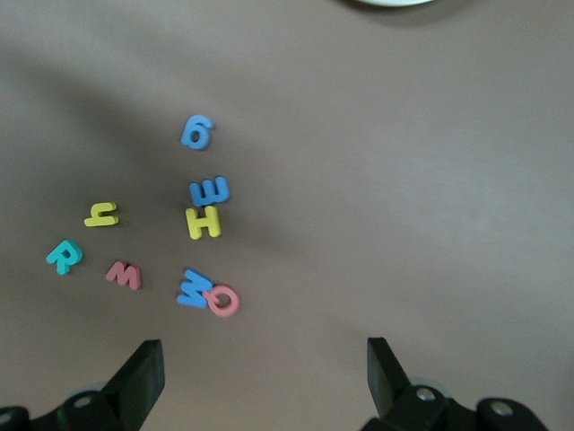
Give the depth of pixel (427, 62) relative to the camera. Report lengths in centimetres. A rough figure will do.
32

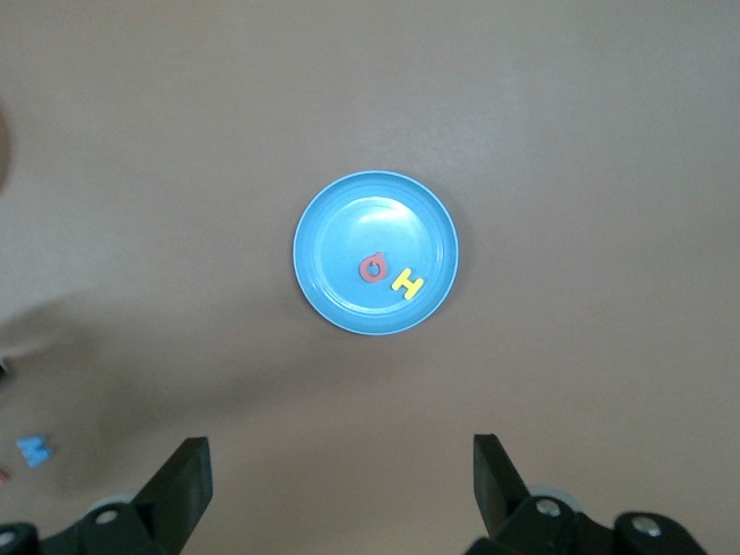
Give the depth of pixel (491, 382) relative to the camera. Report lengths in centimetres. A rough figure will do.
58

